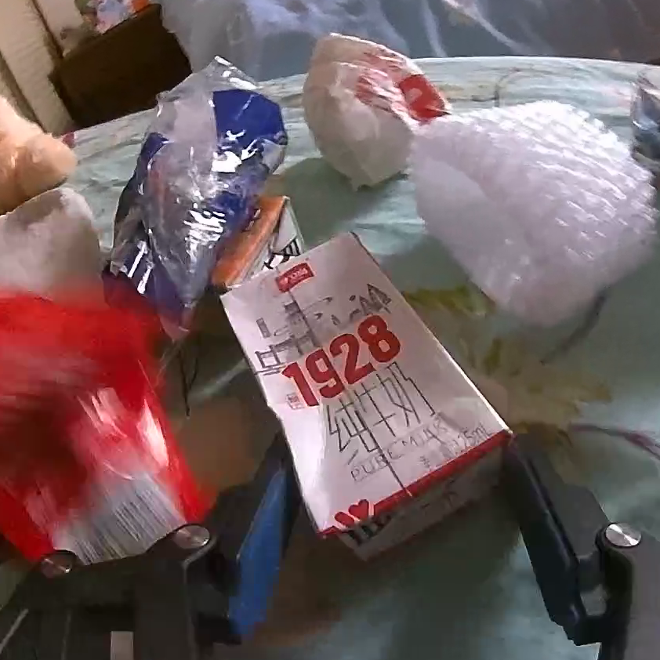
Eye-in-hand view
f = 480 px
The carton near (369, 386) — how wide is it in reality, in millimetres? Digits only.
43
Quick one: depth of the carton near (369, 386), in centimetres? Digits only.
11.1
